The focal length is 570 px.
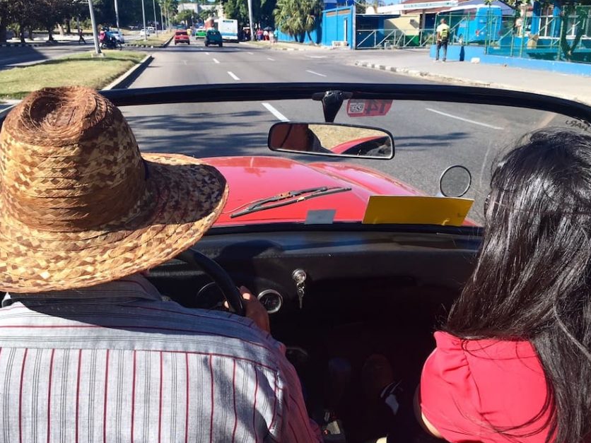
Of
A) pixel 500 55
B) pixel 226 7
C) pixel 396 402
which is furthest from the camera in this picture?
pixel 226 7

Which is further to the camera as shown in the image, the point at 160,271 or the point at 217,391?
the point at 160,271

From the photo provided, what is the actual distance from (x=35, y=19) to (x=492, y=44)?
150 ft

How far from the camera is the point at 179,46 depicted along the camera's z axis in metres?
55.6

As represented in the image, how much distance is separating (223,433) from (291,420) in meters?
0.18

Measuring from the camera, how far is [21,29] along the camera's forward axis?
51571 mm

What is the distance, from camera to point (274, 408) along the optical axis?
1.20 m

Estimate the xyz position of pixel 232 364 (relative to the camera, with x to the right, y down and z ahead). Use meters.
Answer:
(-0.13, 0.29, 1.17)

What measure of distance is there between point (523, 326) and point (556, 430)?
0.22 meters

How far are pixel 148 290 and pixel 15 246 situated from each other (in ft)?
1.03

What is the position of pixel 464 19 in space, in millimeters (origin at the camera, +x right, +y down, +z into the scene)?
(10249, -12280, 35271)

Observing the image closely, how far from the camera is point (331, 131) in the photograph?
2266 mm

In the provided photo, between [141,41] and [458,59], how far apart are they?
44.6 metres

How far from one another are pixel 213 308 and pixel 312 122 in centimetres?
84

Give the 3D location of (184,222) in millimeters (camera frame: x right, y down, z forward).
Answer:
(-273, 2, 1410)

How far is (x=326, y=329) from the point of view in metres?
2.35

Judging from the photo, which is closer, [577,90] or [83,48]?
[577,90]

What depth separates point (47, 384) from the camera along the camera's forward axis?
1.11 metres

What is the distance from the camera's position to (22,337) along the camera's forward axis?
3.75 ft

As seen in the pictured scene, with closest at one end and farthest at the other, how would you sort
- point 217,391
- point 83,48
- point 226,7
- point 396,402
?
point 217,391, point 396,402, point 83,48, point 226,7

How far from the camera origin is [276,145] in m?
2.41

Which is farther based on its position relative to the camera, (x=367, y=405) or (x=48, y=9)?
(x=48, y=9)

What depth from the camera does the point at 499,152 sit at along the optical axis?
2138 millimetres
